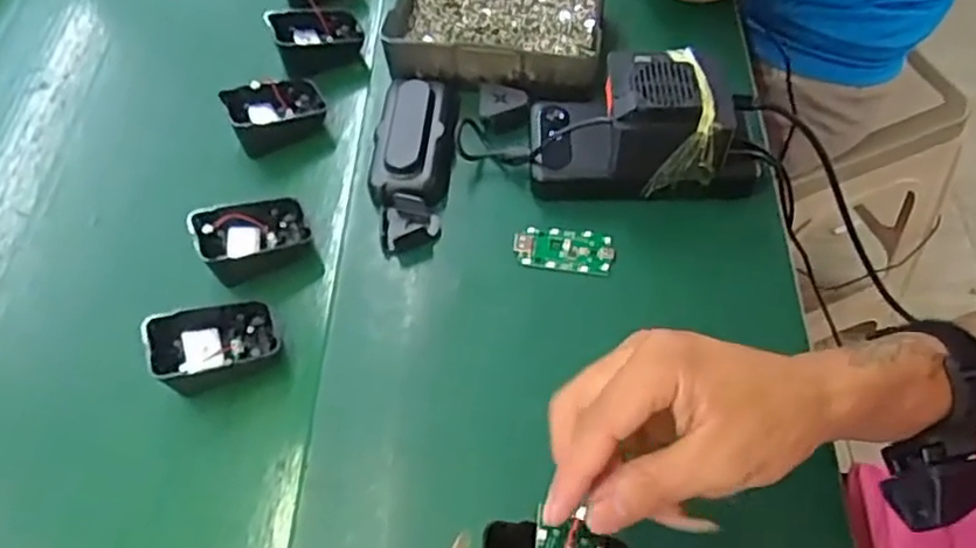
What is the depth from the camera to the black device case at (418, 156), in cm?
52.0
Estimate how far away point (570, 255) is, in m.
0.489
